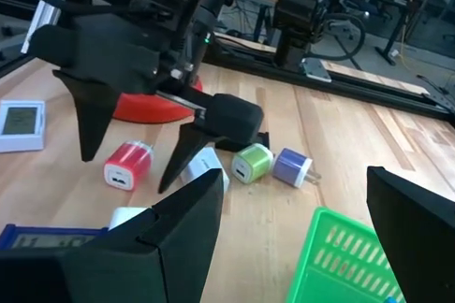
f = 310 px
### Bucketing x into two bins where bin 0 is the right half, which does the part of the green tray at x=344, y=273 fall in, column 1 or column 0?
Column 0.

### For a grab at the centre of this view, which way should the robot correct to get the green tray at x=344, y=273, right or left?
Right.

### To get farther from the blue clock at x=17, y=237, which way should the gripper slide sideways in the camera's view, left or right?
Right.

